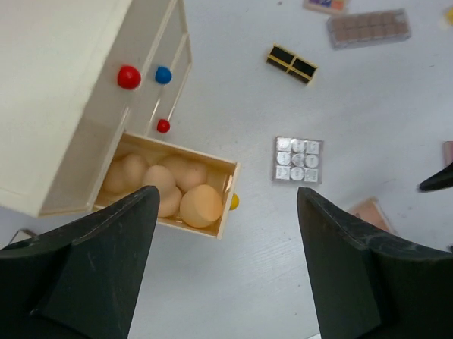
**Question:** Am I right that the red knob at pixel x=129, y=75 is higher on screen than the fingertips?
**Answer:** yep

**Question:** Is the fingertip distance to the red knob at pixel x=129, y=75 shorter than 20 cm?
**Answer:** yep

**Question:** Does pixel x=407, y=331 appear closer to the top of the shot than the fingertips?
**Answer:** nope

